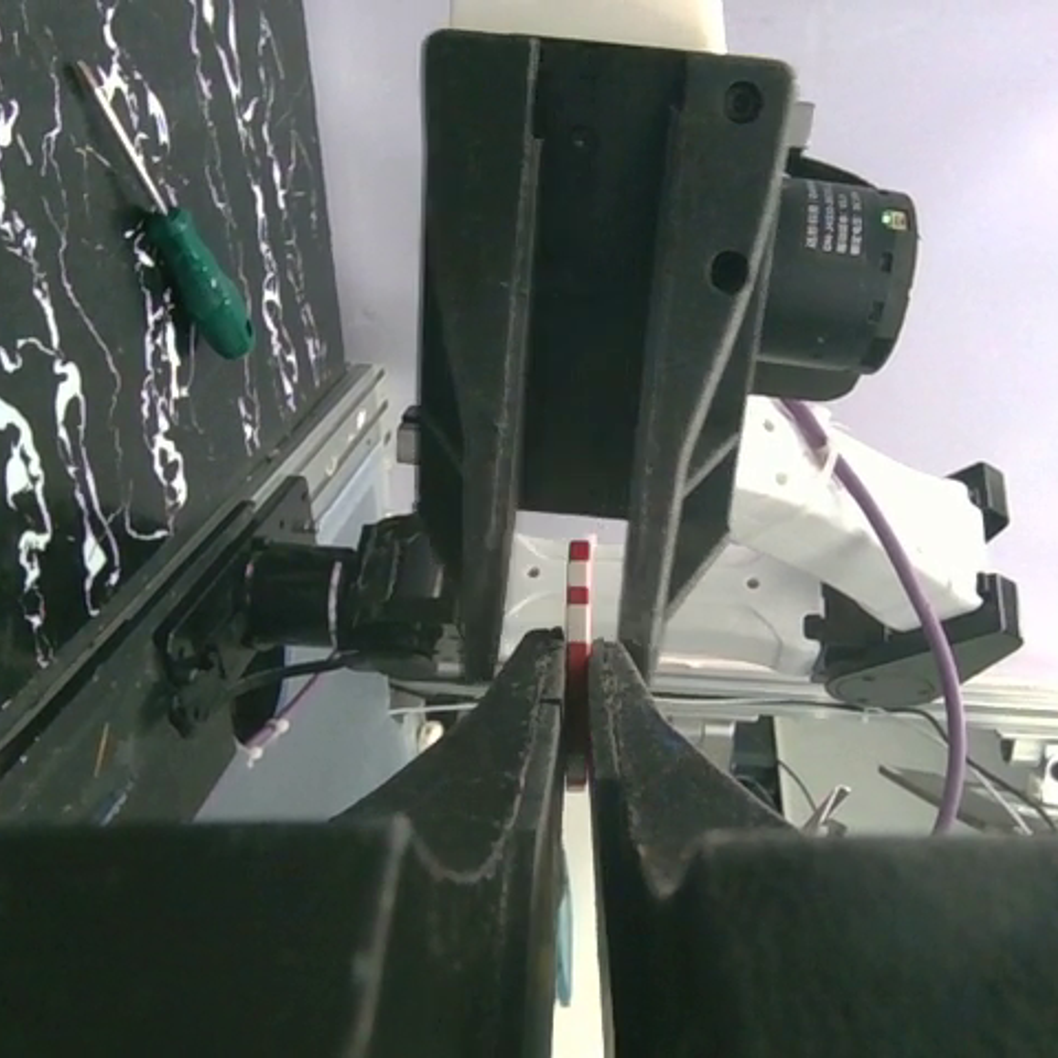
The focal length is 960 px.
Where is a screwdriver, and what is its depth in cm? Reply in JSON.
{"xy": [195, 274], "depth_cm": 46.9}
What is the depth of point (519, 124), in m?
0.172
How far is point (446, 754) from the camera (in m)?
0.094
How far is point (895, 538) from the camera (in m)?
0.406
